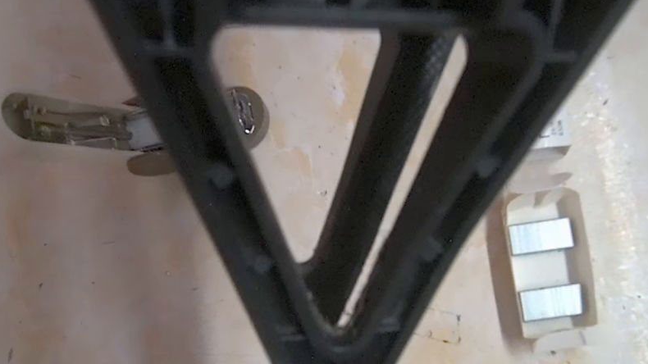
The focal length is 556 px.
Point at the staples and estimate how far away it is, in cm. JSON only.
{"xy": [541, 237], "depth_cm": 24.1}
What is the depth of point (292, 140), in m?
0.26
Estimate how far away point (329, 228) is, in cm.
11.8
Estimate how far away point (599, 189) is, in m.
0.25
